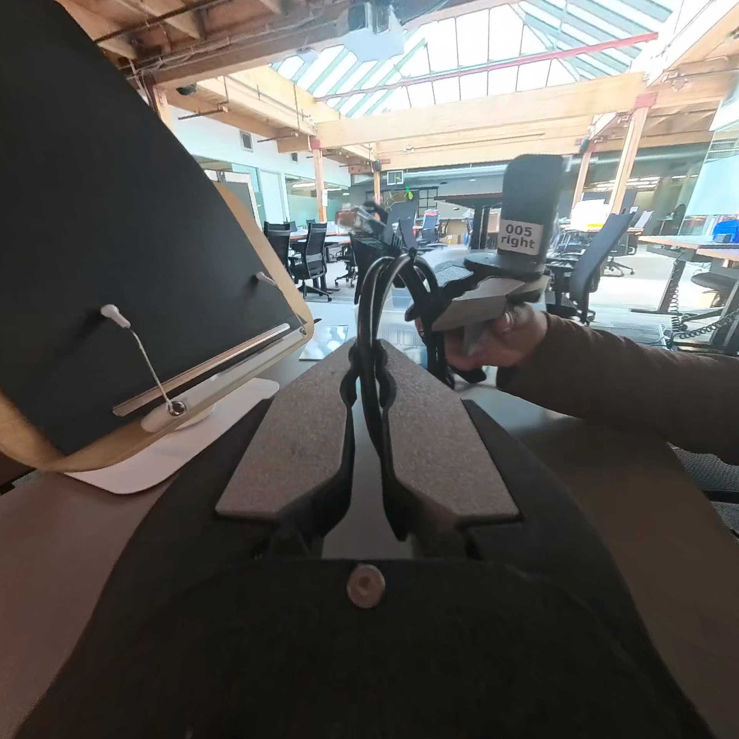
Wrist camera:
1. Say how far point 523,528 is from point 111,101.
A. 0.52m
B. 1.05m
A. 0.52m
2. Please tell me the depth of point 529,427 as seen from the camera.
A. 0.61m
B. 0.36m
B. 0.36m
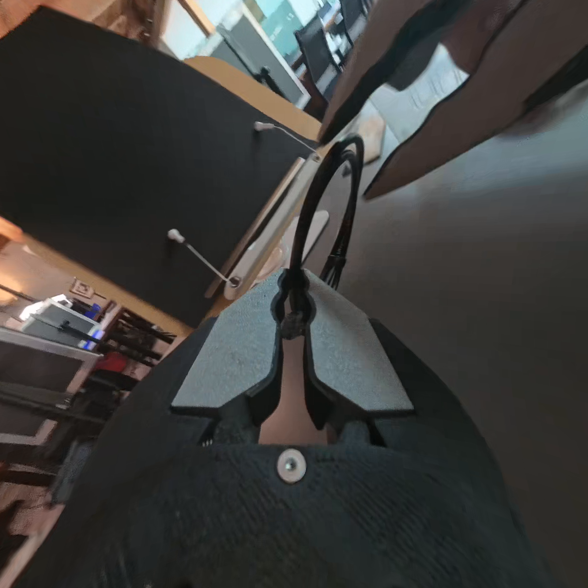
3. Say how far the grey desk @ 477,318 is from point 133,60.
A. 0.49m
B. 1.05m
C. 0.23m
A. 0.49m
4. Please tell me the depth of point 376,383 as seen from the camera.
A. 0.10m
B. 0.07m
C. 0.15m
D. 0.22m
B. 0.07m
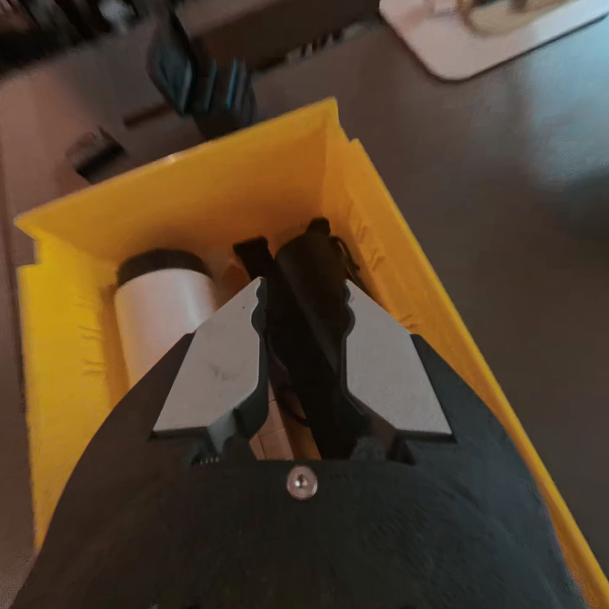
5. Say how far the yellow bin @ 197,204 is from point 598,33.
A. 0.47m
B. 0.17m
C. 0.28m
A. 0.47m
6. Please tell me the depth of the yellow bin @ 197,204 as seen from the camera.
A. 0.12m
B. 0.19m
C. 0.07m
B. 0.19m
